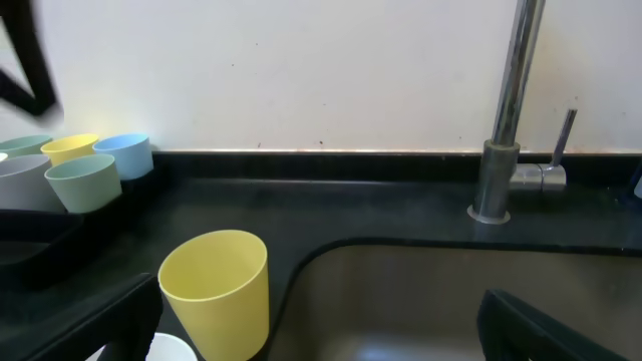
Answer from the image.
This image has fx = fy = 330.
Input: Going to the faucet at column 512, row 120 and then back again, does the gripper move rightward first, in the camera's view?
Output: Yes
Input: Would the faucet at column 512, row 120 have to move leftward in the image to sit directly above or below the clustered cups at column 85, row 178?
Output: Yes
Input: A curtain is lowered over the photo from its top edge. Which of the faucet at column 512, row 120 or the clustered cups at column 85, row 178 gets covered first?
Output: The faucet
